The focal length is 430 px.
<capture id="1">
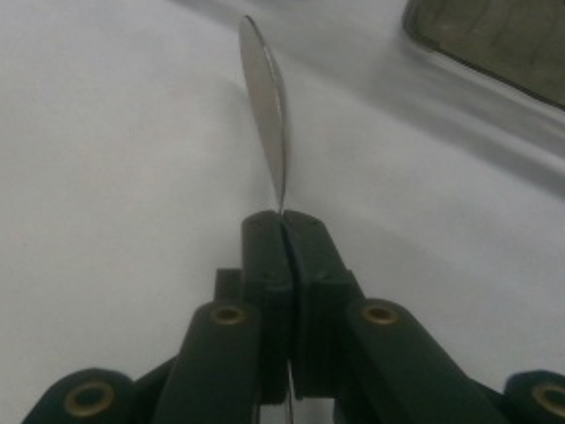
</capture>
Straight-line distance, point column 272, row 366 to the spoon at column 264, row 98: 3.5 inches.
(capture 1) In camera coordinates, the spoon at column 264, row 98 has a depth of 5.4 inches.
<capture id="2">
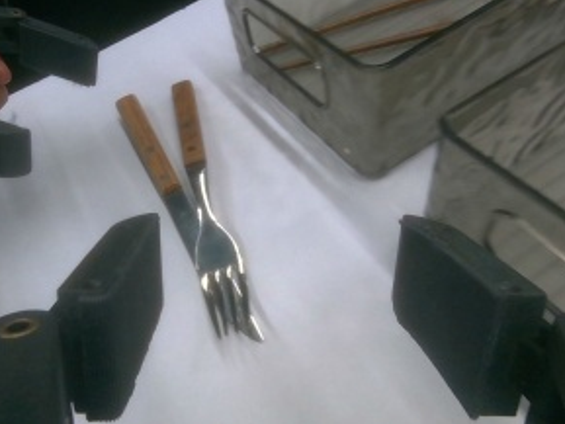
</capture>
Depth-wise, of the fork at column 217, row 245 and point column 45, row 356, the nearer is point column 45, row 356.
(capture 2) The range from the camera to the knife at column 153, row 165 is 10.4 inches.
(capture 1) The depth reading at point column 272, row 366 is 3.0 inches.
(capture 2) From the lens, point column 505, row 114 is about 7.4 inches away.
